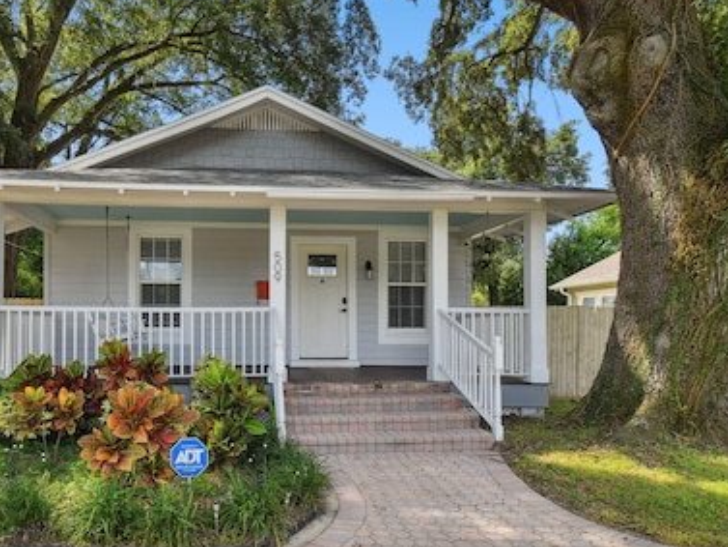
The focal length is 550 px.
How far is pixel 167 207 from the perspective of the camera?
7.48 metres

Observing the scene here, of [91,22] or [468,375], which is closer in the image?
[468,375]

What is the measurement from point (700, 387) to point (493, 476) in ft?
8.18

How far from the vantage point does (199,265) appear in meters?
9.00

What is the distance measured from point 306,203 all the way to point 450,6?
762cm

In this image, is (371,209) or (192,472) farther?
(371,209)

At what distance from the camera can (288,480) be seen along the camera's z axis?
4076 millimetres

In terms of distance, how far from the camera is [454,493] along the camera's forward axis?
4.79 m

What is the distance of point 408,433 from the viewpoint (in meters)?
6.31

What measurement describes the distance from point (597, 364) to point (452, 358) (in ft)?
13.9

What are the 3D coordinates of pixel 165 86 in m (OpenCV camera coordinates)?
(-6.26, -5.79, 17.04)

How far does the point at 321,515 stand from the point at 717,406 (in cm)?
449

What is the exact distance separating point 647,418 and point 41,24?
17575 millimetres

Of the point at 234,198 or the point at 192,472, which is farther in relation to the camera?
the point at 234,198

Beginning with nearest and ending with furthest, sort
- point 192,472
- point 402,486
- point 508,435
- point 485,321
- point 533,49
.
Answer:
1. point 192,472
2. point 402,486
3. point 508,435
4. point 485,321
5. point 533,49

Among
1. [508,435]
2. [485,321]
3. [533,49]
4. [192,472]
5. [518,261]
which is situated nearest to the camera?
[192,472]

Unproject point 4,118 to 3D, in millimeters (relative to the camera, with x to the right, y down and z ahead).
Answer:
(-8992, -3872, 12993)

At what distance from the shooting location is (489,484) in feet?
16.7

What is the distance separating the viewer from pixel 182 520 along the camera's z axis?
128 inches

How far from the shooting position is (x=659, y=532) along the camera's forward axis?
4.13m

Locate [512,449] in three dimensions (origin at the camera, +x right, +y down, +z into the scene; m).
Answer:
(1.57, 1.93, 6.20)

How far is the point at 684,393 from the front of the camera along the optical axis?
6.29 m

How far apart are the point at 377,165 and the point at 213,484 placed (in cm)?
691
